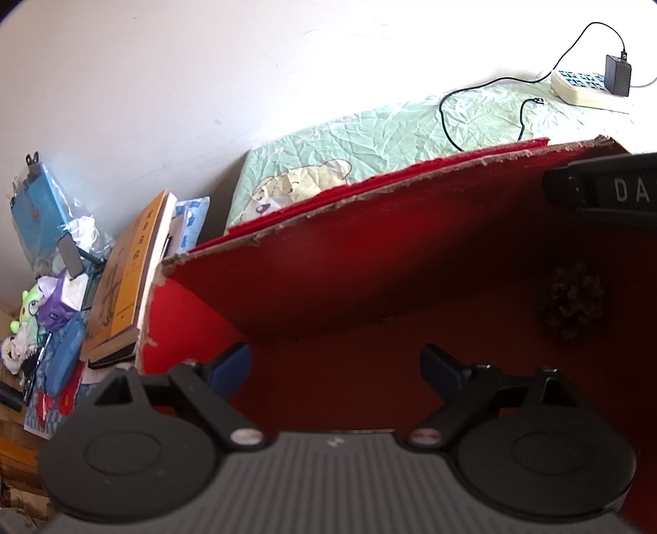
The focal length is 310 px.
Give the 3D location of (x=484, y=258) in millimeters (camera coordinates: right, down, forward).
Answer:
(100, -10, 194)

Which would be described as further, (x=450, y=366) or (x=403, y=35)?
(x=403, y=35)

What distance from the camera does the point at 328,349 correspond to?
243 millimetres

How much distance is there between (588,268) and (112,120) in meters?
0.704

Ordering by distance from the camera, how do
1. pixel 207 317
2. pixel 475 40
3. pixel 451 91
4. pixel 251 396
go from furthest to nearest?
pixel 451 91
pixel 475 40
pixel 251 396
pixel 207 317

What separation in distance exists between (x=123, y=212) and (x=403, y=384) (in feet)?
2.228

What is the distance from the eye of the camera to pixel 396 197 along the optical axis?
146 mm

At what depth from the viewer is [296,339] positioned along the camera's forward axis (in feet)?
0.838

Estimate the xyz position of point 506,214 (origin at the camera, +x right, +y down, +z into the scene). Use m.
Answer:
(0.101, -0.036, 0.163)

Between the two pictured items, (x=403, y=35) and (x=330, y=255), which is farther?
(x=403, y=35)

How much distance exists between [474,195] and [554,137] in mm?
304

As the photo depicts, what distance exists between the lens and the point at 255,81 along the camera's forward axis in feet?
1.338

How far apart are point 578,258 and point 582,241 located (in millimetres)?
14

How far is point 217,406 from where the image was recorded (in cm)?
6.9

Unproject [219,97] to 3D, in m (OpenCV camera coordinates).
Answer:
(-0.199, -0.291, 0.418)

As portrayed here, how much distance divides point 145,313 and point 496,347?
0.761 ft

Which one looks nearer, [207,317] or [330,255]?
[330,255]

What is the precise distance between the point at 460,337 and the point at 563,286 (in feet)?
0.288

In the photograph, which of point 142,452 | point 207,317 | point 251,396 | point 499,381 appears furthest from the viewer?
point 251,396

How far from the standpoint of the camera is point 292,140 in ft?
1.549

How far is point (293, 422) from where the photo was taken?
0.709ft

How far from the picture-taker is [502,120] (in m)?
0.355

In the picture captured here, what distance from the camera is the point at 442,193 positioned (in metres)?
0.147
